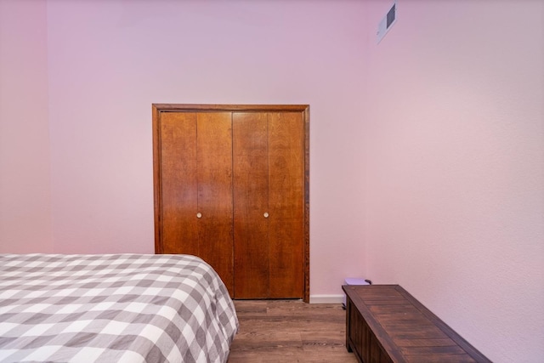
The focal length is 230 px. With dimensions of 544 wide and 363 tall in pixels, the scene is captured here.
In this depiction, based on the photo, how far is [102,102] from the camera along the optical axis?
2.31m

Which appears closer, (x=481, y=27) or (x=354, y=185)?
(x=481, y=27)

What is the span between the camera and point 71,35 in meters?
2.28

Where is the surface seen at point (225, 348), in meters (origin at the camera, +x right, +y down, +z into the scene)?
(-0.26, 0.93, 1.26)

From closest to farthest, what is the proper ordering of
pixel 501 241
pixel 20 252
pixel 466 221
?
pixel 501 241, pixel 466 221, pixel 20 252

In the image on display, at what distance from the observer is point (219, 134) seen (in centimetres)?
233

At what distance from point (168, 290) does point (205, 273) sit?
1.10 feet

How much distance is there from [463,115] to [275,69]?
1703 millimetres

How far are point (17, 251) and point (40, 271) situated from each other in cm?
121

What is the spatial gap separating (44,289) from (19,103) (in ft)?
6.50

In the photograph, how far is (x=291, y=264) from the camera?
94.0 inches

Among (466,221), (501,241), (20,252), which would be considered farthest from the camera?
(20,252)

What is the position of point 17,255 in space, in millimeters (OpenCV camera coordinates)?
(-1726, 501, 1526)

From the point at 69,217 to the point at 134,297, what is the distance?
6.60 ft

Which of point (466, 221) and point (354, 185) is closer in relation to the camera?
point (466, 221)

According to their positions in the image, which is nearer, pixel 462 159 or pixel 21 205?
pixel 462 159

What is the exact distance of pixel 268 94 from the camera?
234 cm

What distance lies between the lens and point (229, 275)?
2.37m

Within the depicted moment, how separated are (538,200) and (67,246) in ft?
11.7

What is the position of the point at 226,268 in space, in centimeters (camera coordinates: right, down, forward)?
(-48, 91, 237)

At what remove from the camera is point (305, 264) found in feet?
7.76

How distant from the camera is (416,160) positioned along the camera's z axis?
156 centimetres

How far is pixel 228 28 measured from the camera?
7.55 ft
